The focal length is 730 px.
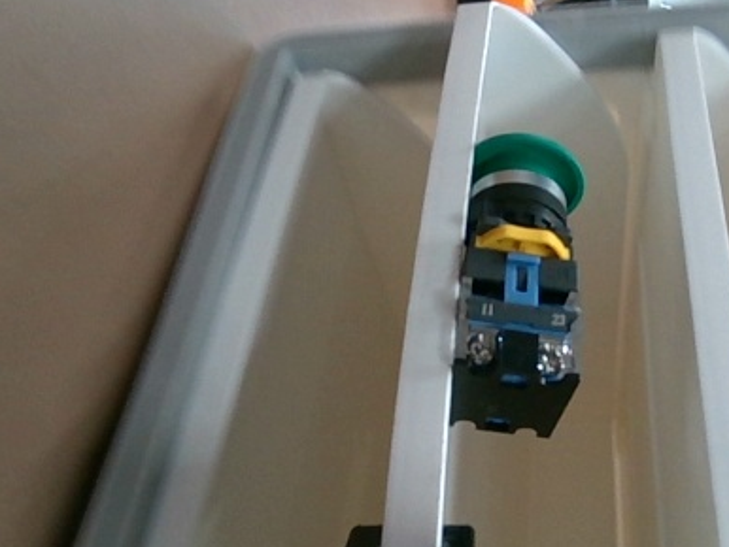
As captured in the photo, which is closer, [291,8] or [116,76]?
[116,76]

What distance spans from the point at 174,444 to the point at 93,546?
0.03 m

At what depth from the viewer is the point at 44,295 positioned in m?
0.18

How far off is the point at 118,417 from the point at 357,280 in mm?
126

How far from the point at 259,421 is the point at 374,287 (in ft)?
0.40

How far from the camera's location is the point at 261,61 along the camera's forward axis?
0.904ft

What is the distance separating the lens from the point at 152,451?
0.626ft

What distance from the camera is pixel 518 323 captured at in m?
0.16

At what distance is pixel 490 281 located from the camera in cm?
16.7

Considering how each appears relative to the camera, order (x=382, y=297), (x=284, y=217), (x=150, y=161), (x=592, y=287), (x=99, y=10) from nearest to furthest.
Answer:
(x=99, y=10) → (x=150, y=161) → (x=284, y=217) → (x=592, y=287) → (x=382, y=297)

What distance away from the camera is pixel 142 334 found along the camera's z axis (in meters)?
0.21

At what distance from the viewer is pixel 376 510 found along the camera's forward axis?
13.00 inches

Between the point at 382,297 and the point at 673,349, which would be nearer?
the point at 673,349

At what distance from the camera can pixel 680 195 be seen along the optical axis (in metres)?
0.20

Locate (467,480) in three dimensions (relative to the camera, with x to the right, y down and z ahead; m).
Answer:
(0.049, 0.097, 0.339)

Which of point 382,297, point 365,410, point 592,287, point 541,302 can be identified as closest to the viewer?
point 541,302

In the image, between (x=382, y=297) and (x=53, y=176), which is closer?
(x=53, y=176)

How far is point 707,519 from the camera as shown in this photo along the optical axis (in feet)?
0.50

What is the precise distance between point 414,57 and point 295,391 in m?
0.13

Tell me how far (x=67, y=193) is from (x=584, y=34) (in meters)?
0.17

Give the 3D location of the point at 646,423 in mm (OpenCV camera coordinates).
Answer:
(111, 59, 274)

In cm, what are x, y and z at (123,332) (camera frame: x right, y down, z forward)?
(-6.4, 1.6, 20.6)

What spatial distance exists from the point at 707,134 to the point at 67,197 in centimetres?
17.6
